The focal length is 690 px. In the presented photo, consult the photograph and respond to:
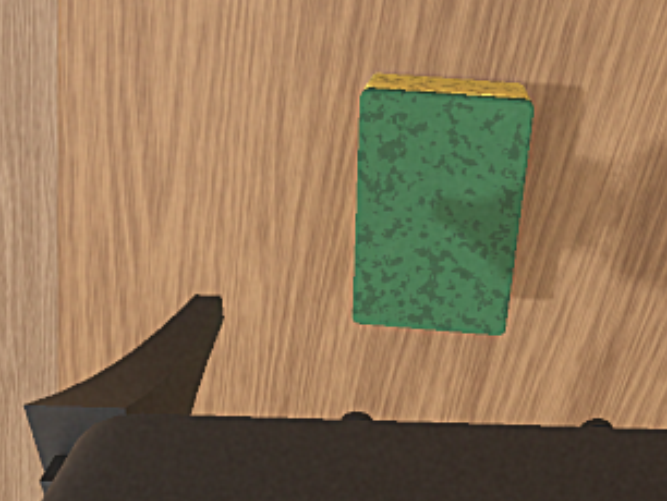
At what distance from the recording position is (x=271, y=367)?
0.30 meters

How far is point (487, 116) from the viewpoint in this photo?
21.1 centimetres

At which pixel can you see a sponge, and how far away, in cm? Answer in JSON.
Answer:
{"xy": [439, 201], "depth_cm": 22.5}

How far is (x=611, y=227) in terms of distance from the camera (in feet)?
0.83

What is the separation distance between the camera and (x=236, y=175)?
0.27m

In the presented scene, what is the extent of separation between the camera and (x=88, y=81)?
265 mm

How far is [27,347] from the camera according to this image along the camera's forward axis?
1179mm

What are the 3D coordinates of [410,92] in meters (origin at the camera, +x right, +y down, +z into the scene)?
(0.024, -0.050, 0.213)

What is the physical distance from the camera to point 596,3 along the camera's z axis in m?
0.22

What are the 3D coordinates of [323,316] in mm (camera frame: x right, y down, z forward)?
(-4, 28, 290)

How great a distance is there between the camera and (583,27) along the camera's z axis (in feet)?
0.74
